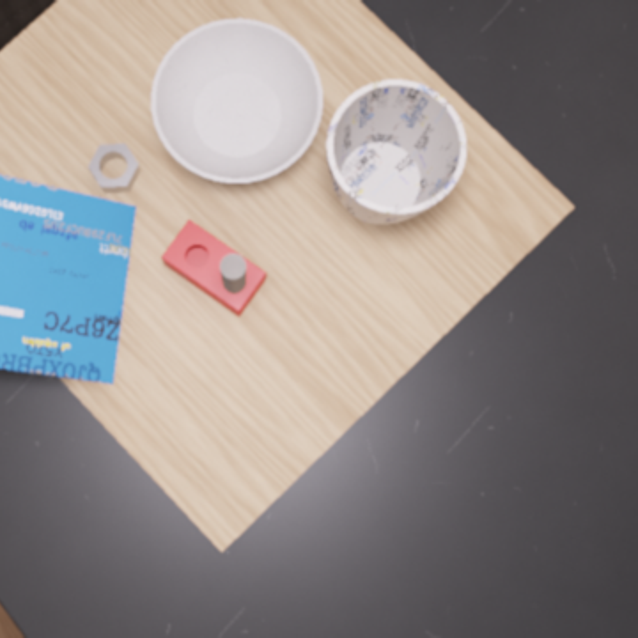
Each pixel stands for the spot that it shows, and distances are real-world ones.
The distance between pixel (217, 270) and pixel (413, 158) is 17 centimetres.
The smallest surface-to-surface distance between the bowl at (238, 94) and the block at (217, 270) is 3 centimetres.
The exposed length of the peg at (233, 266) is 6 centimetres.
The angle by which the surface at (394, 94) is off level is 84°.
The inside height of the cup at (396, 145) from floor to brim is 8 centimetres.
